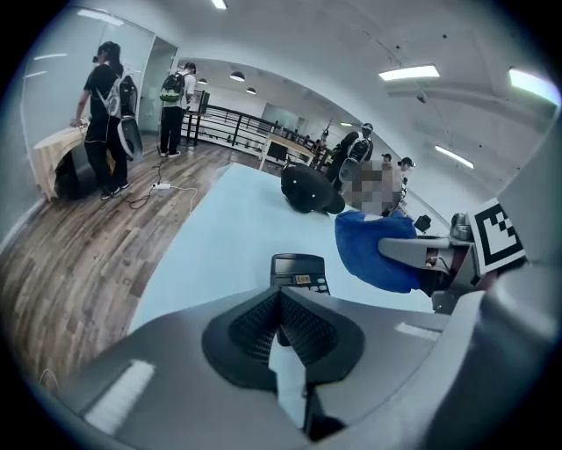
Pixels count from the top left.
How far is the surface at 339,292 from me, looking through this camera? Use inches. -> Its depth is about 10.4 inches.
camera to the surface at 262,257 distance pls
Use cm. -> It's 26.1 centimetres away.
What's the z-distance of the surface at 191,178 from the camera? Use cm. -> Maybe 163.2 centimetres.
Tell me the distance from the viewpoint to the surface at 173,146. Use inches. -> Roughly 73.1 inches.
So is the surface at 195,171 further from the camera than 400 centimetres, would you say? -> no
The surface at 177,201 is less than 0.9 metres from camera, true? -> no
